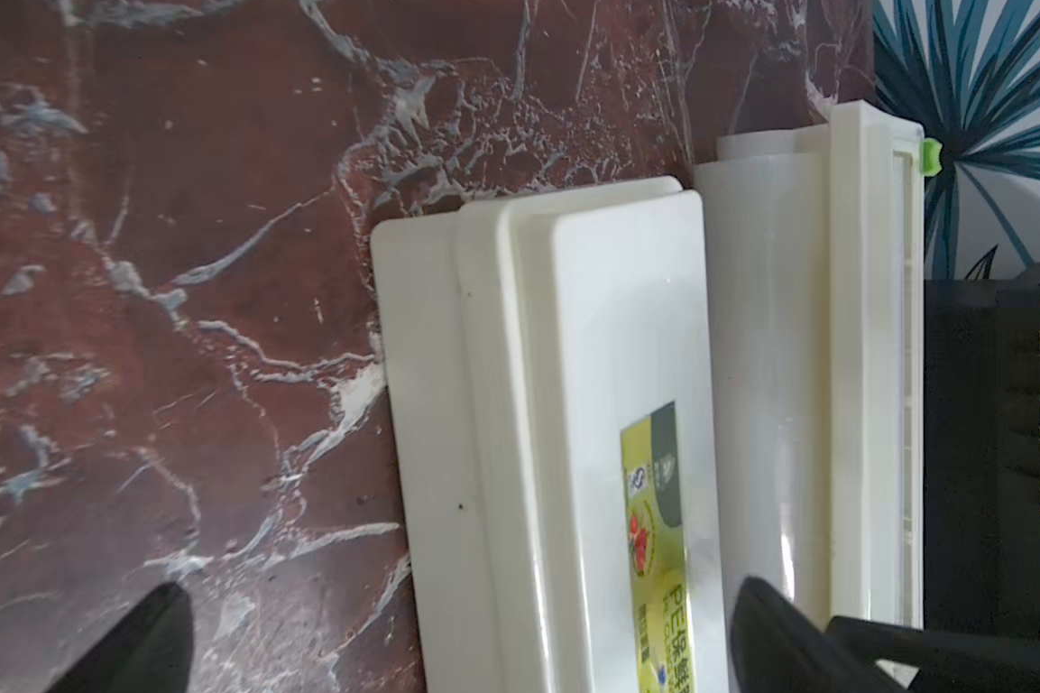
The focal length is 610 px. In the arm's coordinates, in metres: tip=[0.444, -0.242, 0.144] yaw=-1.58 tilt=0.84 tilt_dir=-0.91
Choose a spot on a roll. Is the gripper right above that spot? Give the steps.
Roll: at (766, 361)
Where the gripper would land: (200, 442)
Offset right in the image ≈ 0.280 m
Offset up in the image ≈ 0.003 m
Image right, in the arm's axes = (cos(yaw), sin(yaw)) = (cos(-1.58), sin(-1.58)) = (-0.009, -1.000)
Image up, in the arm's axes = (-sin(yaw), cos(yaw)) = (1.000, -0.009)
Move = offset right × image right + offset up × image up = 0.280 × (-0.009, -1.000) + 0.003 × (1.000, -0.009) = (0.000, -0.280) m
Target = tip + move = (0.444, -0.242) + (0.000, -0.280) = (0.444, -0.522) m
Length of the move = √(0.000² + (-0.280)²) = 0.280 m
Lined up (within 0.02 m)? 0.280 ≥ 0.02, so no
